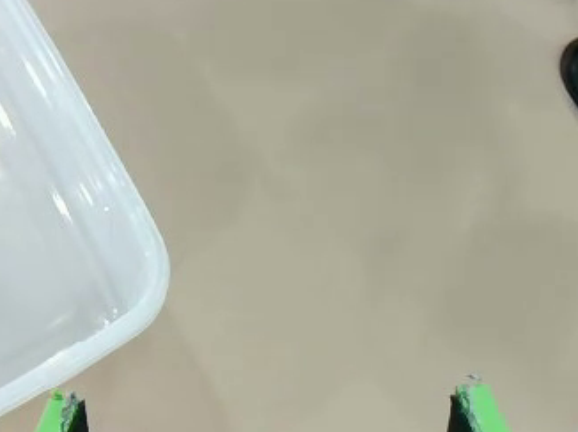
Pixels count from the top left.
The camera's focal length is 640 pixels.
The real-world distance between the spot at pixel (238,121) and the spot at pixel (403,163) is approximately 13.9 centimeters.
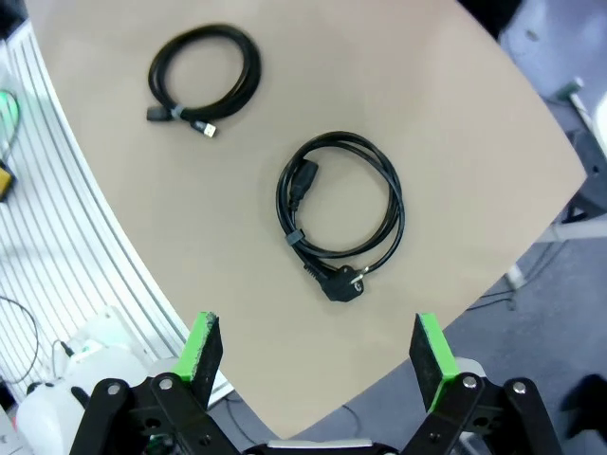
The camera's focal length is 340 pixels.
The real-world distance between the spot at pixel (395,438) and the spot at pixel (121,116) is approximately 149.5 centimeters.
